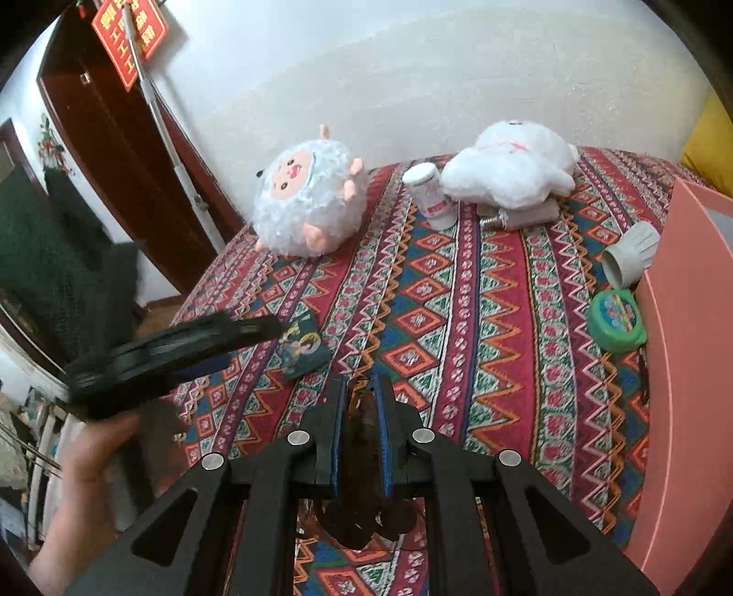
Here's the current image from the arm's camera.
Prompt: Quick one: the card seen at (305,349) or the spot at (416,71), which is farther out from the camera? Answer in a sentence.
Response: The spot at (416,71) is further away.

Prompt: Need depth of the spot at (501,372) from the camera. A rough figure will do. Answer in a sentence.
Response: The spot at (501,372) sits about 0.19 m away.

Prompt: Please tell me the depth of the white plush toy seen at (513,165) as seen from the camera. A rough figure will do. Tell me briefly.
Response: Looks like 0.23 m.

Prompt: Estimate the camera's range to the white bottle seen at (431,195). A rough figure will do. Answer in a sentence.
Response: It's roughly 0.30 m from the lens.

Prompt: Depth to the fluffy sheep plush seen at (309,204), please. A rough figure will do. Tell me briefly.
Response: Roughly 0.31 m from the viewpoint.

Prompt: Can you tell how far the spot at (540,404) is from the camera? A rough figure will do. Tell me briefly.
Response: Depth: 0.16 m.

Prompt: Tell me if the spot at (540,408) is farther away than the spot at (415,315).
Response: no

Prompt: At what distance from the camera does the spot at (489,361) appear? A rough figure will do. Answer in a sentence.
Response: I'd estimate 0.20 m.

